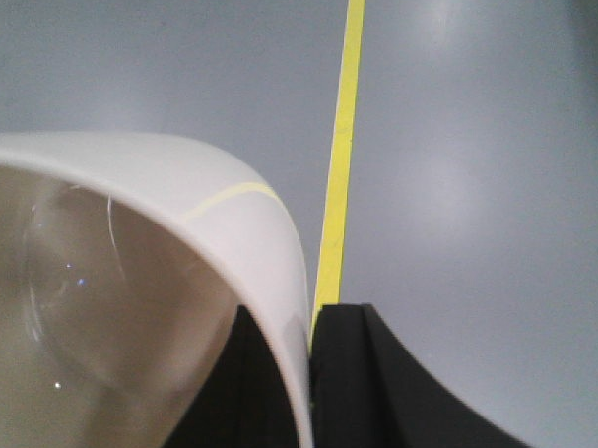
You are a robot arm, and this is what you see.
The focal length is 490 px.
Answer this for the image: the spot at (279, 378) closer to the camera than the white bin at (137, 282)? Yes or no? Yes.
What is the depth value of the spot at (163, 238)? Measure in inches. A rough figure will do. 7 in.
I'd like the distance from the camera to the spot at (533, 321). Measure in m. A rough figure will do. 1.10 m.
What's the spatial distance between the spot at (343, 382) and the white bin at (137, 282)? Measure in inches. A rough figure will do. 5 in.
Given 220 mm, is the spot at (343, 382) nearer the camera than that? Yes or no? Yes.
